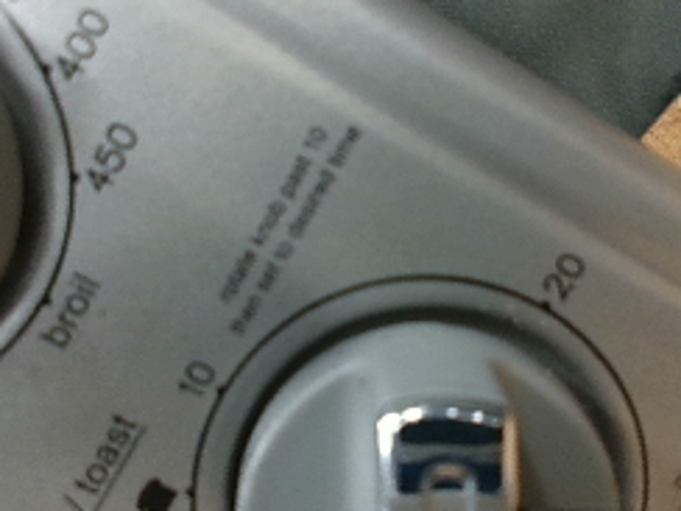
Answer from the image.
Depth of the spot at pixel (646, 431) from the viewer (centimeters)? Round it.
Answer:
8 cm
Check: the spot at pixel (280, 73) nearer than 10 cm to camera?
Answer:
yes
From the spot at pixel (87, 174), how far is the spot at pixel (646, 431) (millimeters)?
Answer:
56 mm
